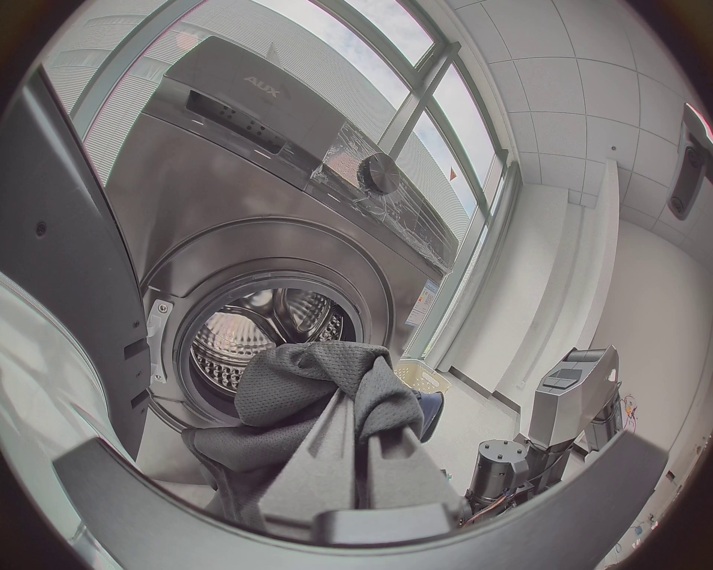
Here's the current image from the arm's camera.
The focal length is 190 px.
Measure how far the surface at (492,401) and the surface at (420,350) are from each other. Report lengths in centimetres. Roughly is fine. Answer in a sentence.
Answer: The surface at (492,401) and the surface at (420,350) are 110 cm apart.
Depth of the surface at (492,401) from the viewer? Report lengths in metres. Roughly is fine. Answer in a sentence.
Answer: The camera sees the surface at (492,401) at a depth of 1.74 m.
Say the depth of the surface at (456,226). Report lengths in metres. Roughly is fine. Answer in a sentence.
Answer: Seen from the camera, the surface at (456,226) lies at a depth of 1.81 m.
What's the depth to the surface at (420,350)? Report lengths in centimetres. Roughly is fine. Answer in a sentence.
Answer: Relative to the camera, the surface at (420,350) sits at a depth of 214 cm.
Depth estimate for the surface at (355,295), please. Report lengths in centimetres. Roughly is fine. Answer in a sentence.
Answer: The distance between the lens and the surface at (355,295) is 32 cm.
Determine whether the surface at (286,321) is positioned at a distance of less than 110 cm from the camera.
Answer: yes
